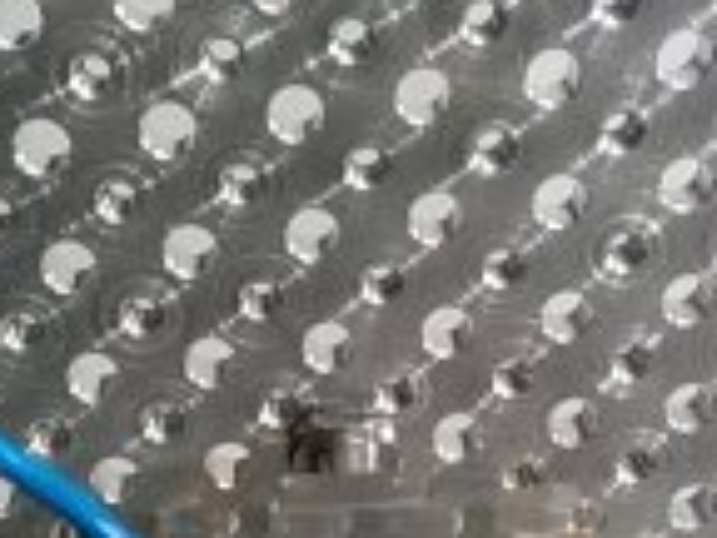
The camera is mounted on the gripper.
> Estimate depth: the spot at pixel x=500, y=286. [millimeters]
Its depth is about 252mm.
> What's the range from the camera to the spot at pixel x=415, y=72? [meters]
0.241m.
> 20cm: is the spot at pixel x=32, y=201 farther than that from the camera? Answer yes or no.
yes
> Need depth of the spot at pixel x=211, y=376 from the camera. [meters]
The depth is 0.257m.
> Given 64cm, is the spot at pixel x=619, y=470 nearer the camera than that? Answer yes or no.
yes
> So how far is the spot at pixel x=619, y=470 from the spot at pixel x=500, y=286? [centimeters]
It comes to 4.3cm.
